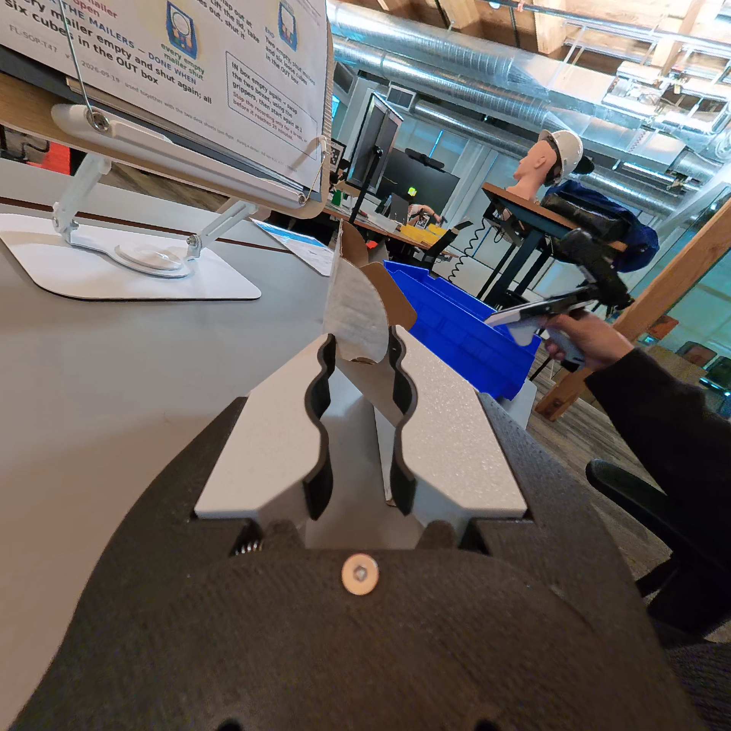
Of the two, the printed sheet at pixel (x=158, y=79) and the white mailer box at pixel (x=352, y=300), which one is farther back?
The printed sheet.

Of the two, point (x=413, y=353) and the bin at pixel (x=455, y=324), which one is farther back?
The bin at pixel (x=455, y=324).

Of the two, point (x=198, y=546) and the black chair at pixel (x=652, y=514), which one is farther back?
The black chair at pixel (x=652, y=514).

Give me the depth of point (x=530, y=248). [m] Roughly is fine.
1.64 m.

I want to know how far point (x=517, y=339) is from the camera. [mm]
481 mm.

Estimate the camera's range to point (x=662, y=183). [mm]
4281 mm.

